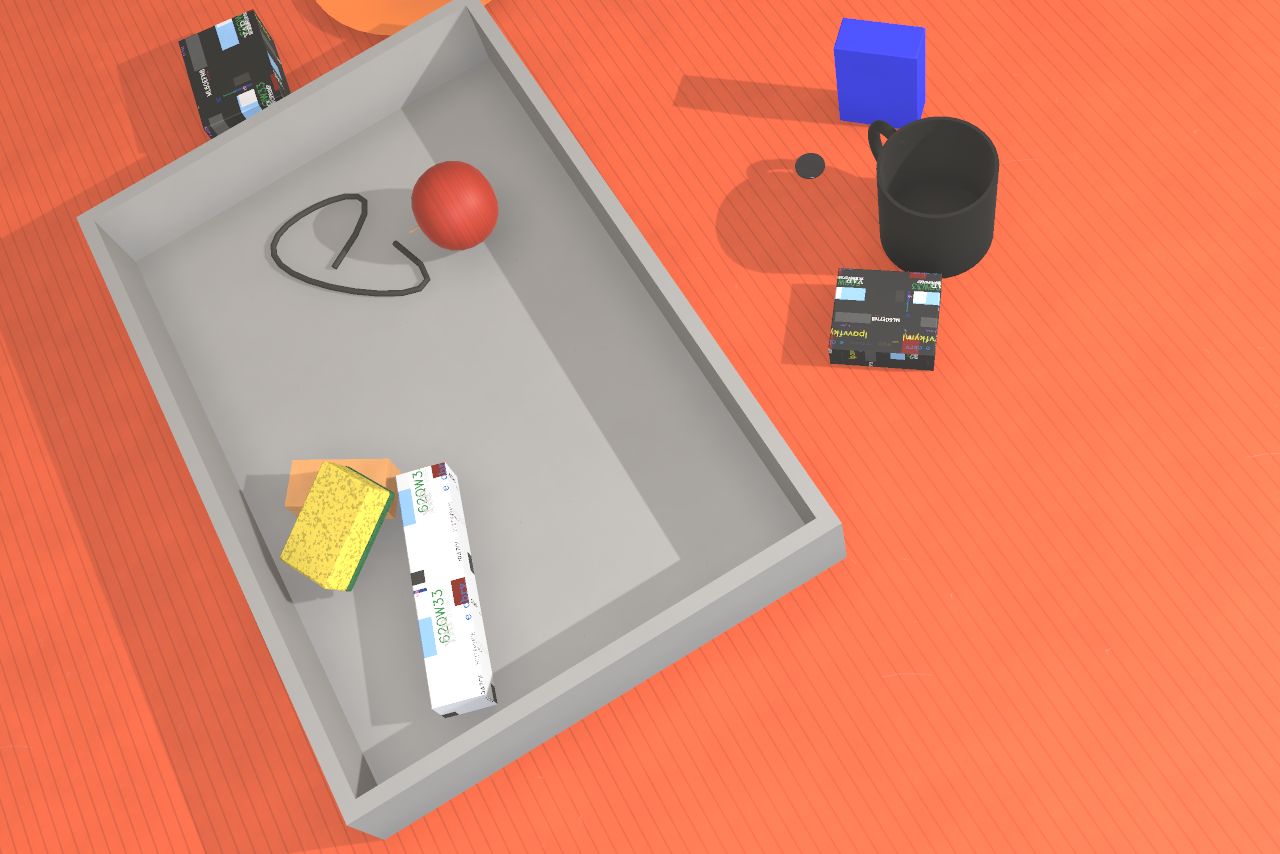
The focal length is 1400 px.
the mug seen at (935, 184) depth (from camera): 116.0 cm.
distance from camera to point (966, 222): 105.9 cm.
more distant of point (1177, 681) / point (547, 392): Point (547, 392).
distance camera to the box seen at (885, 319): 109.2 cm.
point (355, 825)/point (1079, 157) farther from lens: Point (1079, 157).
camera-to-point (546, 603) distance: 107.6 cm.
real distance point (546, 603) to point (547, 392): 17.9 cm.
